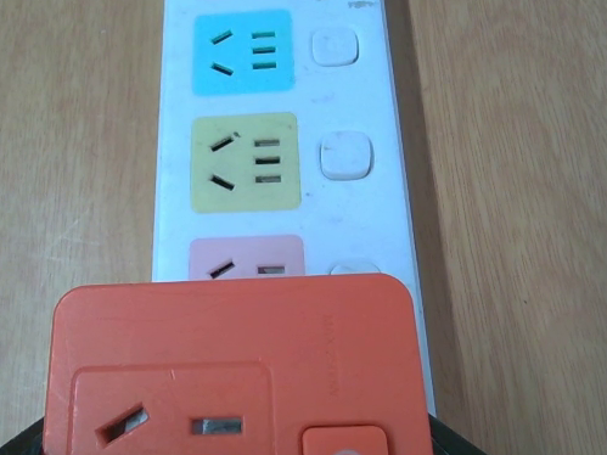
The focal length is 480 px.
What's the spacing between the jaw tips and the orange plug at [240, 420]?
roughly 0.026 meters
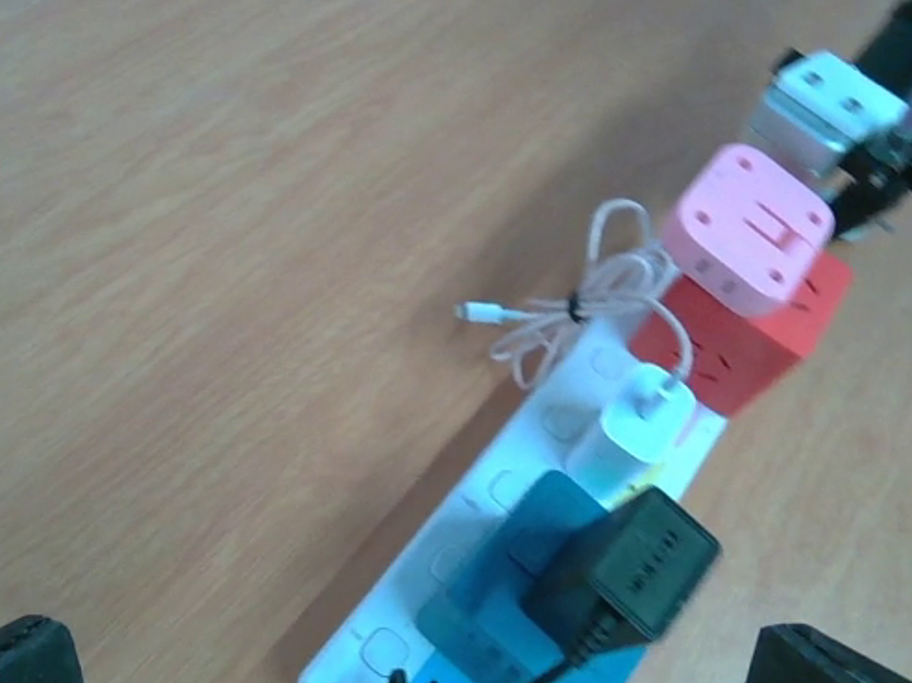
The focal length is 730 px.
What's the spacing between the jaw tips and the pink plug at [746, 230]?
roughly 0.248 meters
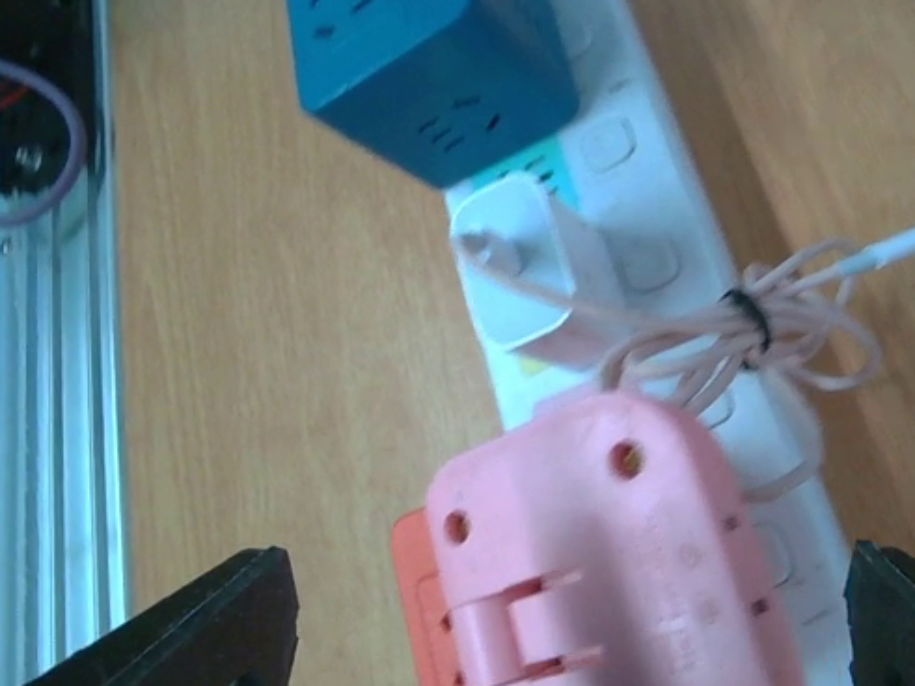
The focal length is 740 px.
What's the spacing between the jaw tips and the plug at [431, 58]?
roughly 0.143 meters
